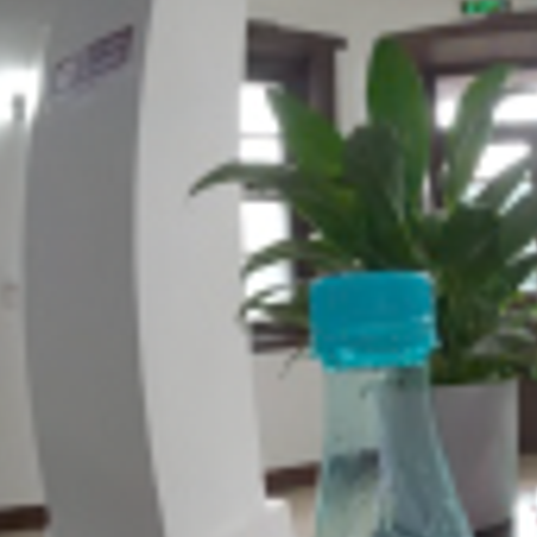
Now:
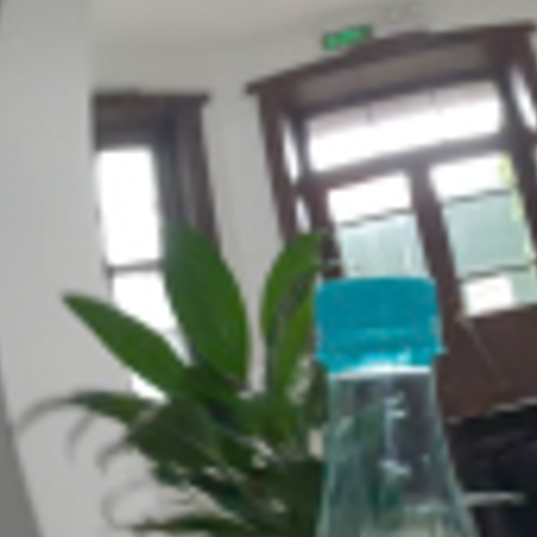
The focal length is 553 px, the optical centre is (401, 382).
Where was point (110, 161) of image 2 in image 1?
[239, 89]
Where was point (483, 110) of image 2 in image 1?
out of view
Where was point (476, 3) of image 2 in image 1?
out of view
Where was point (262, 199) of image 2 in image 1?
hidden
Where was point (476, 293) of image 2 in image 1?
out of view
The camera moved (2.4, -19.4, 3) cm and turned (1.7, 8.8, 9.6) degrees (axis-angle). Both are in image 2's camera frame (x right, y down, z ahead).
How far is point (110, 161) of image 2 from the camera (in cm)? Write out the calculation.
Same point in image 1: (239, 89)
Lens distortion: too large to triangulate
Estimated depth ~ 318.5 cm
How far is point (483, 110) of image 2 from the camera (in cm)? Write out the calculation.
Same point in image 1: out of view, so can't triangulate
Estimated depth ~ 355.8 cm
